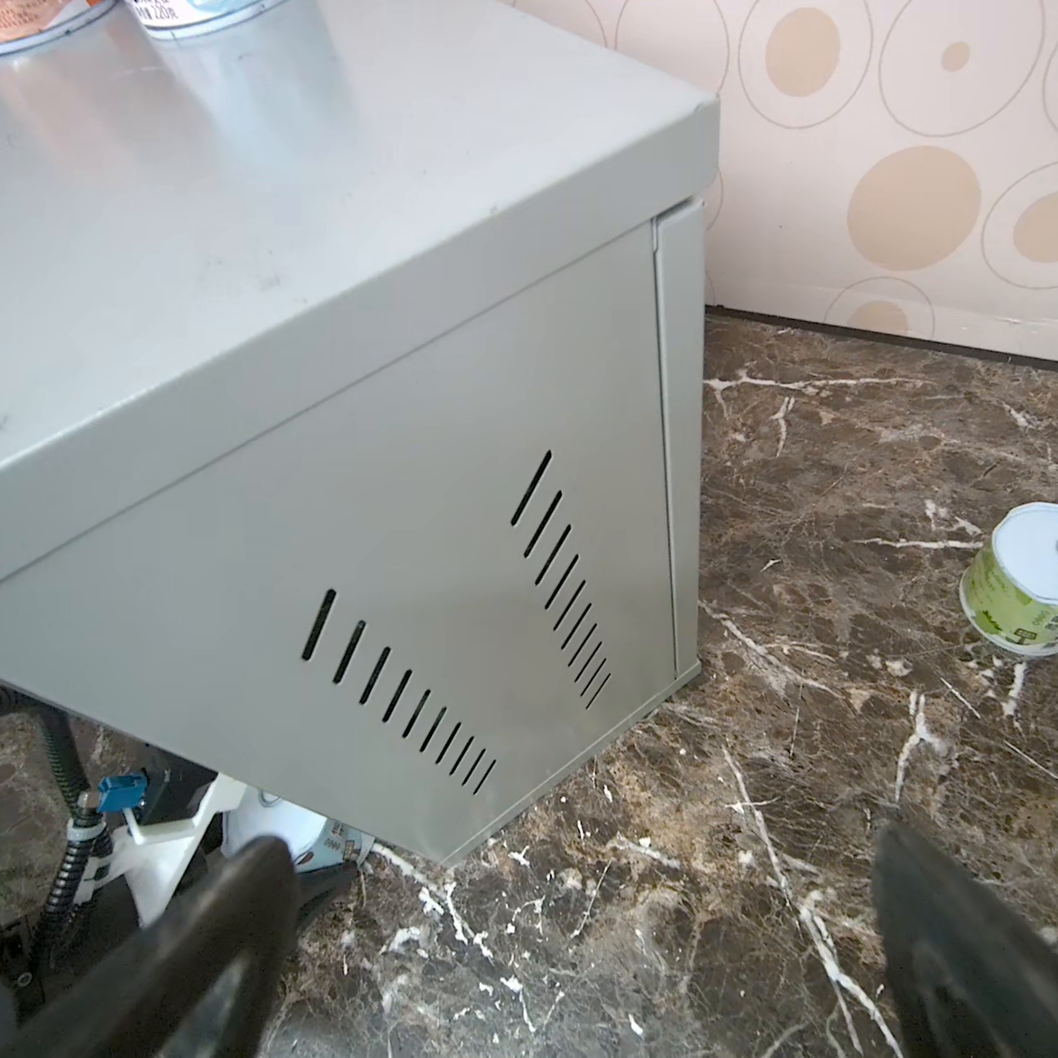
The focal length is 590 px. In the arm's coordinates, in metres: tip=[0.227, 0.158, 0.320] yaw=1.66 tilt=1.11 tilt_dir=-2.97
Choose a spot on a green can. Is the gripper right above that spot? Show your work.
Green can: pixel (1047, 578)
Going straight down, the gripper lands at: (665, 955)
Offset right in the picture ≈ 0.254 m
Offset up in the picture ≈ 0.173 m
Picture right, in the arm's axes = (cos(yaw), sin(yaw)) = (cos(1.66), sin(1.66)) = (-0.089, 0.996)
Picture up, in the arm's axes = (-sin(yaw), cos(yaw)) = (-0.996, -0.089)
Move = offset right × picture right + offset up × picture up = 0.254 × (-0.089, 0.996) + 0.173 × (-0.996, -0.089) = (-0.195, 0.238) m
New position = tip + move = (0.227, 0.158) + (-0.195, 0.238) = (0.032, 0.396) m
Length of the move = √((-0.195)² + 0.238²) = 0.308 m
Lined up (within 0.02 m)? 0.308 ≥ 0.02, so no
